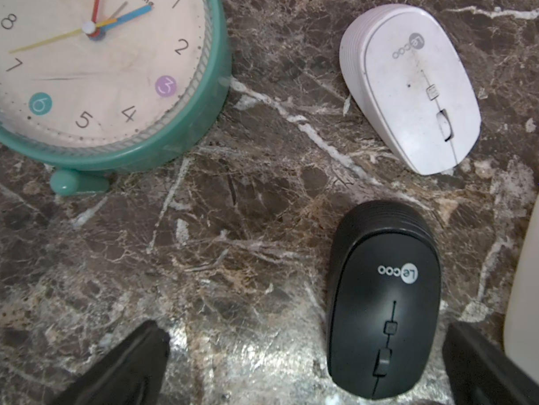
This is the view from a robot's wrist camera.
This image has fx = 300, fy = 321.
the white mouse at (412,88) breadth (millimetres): 59
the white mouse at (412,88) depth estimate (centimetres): 15.8
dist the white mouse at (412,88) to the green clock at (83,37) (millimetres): 167
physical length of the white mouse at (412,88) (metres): 0.097
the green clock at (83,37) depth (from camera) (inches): 5.7
